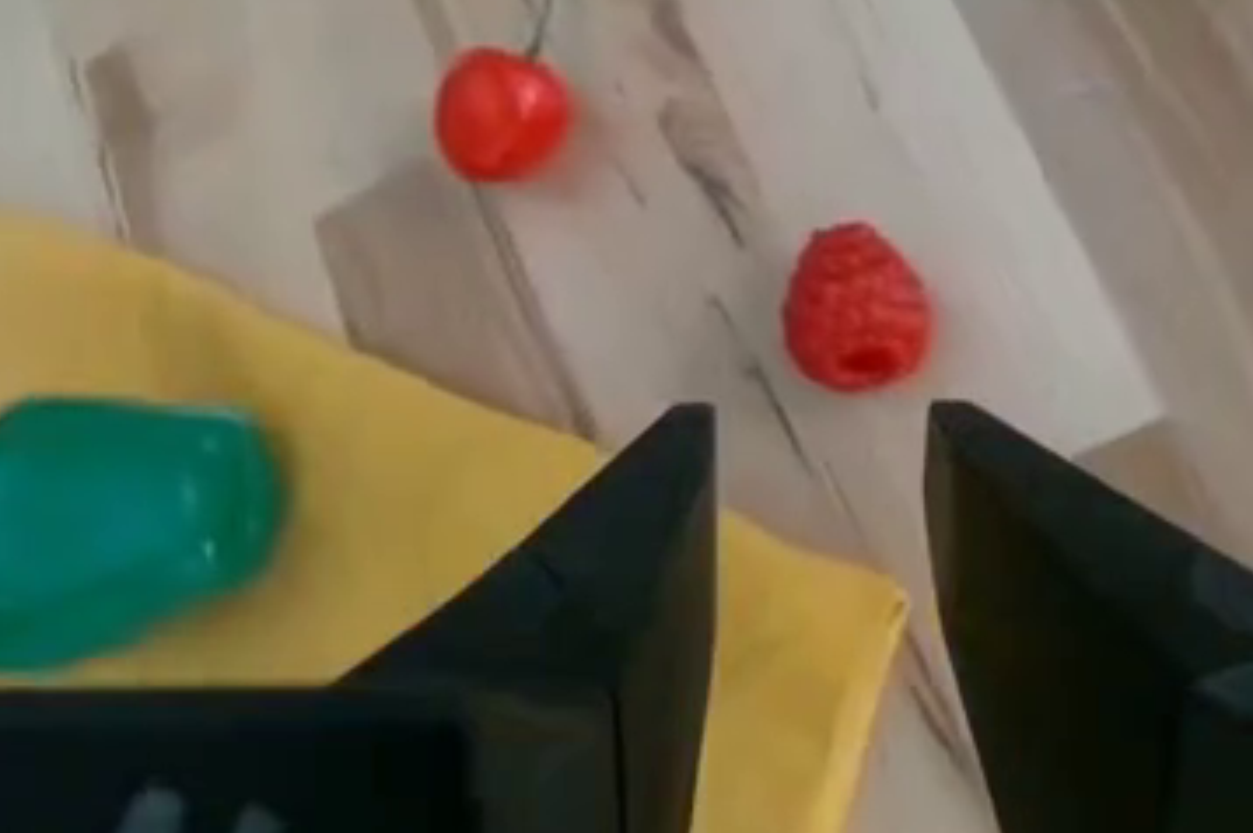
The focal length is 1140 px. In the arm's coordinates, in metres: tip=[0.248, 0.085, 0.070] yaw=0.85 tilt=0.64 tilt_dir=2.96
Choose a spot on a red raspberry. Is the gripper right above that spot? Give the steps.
Red raspberry: at (859, 306)
Spot straight below the gripper: (973, 458)
Gap right in the image ~ -0.013 m
Gap up in the image ~ 0.023 m
Image right, in the arm's axes = (cos(yaw), sin(yaw)) = (cos(0.85), sin(0.85)) = (0.660, 0.751)
Image up, in the arm's axes = (-sin(yaw), cos(yaw)) = (-0.751, 0.660)
Move = gap right * image right + gap up * image up = -0.013 * (0.660, 0.751) + 0.023 * (-0.751, 0.660) = (-0.026, 0.005) m
Goal = tip + move = (0.248, 0.085) + (-0.026, 0.005) = (0.222, 0.090) m
Distance to move = sqrt((-0.026)**2 + 0.005**2) = 0.026 m
Lined up (within 0.02 m)? 0.026 >= 0.02, so no
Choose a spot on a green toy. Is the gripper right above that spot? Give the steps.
Green toy: at (103, 509)
Spot straight below the gripper: (973, 458)
Gap right in the image ~ -0.132 m
Gap up in the image ~ -0.008 m
Image right, in the arm's axes = (cos(yaw), sin(yaw)) = (cos(0.85), sin(0.85)) = (0.660, 0.751)
Image up, in the arm's axes = (-sin(yaw), cos(yaw)) = (-0.751, 0.660)
Move = gap right * image right + gap up * image up = -0.132 * (0.660, 0.751) + (-0.008) * (-0.751, 0.660) = (-0.081, -0.104) m
Goal = tip + move = (0.248, 0.085) + (-0.081, -0.104) = (0.167, -0.019) m
Distance to move = sqrt((-0.081)**2 + (-0.104)**2) = 0.132 m
Lined up (within 0.02 m)? 0.132 >= 0.02, so no
